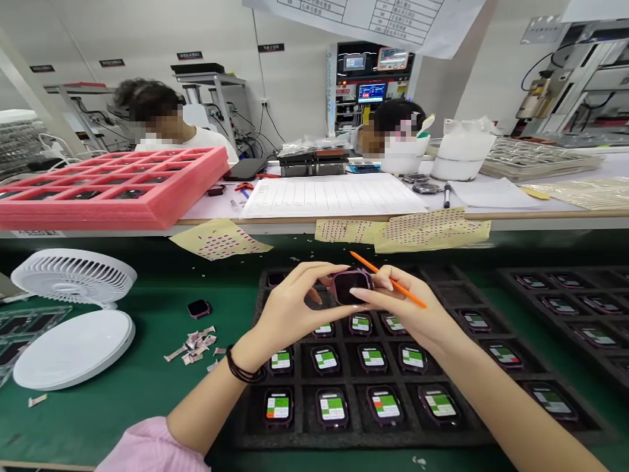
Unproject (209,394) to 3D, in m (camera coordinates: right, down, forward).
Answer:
(-0.111, 0.220, 0.251)

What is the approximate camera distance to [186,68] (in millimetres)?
1703

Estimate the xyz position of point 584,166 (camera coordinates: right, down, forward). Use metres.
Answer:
(0.575, -0.199, 0.560)

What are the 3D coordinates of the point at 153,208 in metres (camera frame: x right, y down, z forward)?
(-0.221, -0.051, 0.313)

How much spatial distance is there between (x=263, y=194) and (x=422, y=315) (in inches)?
14.44

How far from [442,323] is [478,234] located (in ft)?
0.853

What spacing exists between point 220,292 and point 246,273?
3.54 inches

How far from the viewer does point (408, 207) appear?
0.405 metres

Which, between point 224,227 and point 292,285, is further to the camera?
point 224,227

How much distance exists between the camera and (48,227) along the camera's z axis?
0.335 meters

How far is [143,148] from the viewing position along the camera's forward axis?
1.117 m

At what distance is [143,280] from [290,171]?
55.8cm

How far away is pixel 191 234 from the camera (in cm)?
42.3

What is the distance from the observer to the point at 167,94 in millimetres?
853

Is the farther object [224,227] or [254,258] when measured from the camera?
[254,258]

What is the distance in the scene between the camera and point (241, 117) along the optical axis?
287.8cm

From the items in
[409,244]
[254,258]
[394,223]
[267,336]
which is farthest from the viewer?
[254,258]

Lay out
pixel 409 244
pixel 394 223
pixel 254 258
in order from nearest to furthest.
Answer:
1. pixel 394 223
2. pixel 409 244
3. pixel 254 258

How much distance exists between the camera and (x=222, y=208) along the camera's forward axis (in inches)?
16.70

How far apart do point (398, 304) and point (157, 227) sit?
0.351m

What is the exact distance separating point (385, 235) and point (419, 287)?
0.578 feet

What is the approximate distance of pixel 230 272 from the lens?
0.621m
